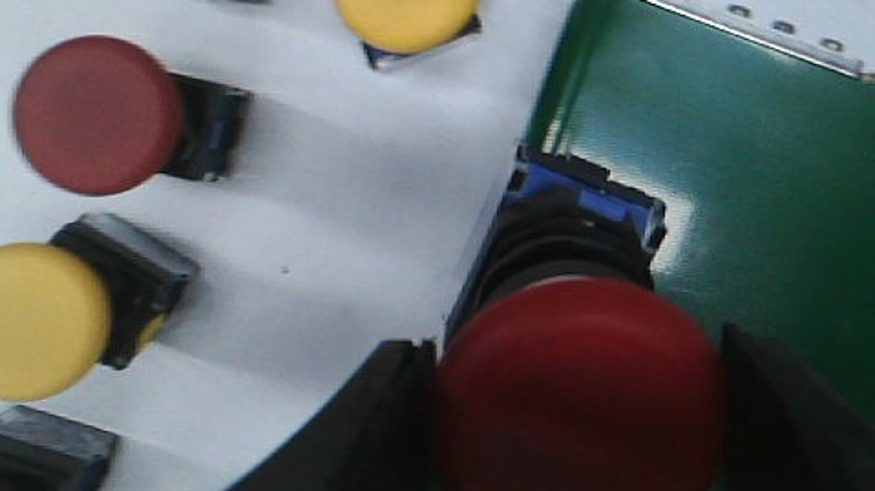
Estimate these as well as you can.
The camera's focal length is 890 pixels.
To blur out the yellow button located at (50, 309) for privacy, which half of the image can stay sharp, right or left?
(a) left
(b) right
b
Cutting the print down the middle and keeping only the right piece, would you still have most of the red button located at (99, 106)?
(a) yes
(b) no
b
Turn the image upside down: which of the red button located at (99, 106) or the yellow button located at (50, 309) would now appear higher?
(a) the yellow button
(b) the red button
a
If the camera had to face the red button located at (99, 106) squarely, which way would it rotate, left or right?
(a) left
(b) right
a
